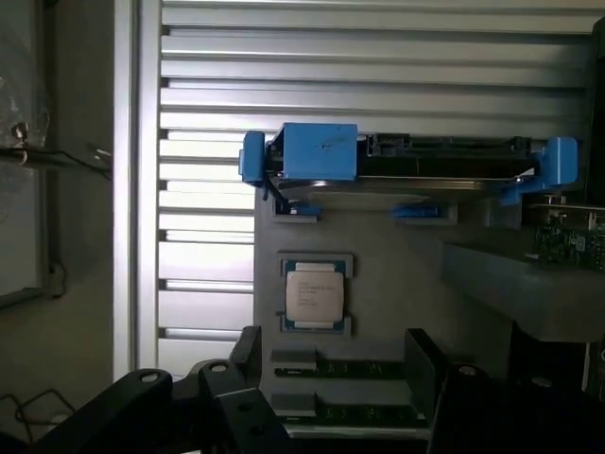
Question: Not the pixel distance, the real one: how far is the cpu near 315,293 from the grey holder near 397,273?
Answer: 6.6 centimeters

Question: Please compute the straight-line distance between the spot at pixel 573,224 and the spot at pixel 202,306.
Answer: 26.2 centimeters

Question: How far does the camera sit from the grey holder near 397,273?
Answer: 28.6 centimeters

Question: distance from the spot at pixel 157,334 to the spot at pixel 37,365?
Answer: 117.4 centimeters

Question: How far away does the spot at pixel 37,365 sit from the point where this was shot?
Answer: 116.3 centimeters

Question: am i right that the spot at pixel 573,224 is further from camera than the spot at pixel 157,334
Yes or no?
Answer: no

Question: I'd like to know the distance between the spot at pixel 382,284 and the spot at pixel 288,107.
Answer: 15.4 centimeters

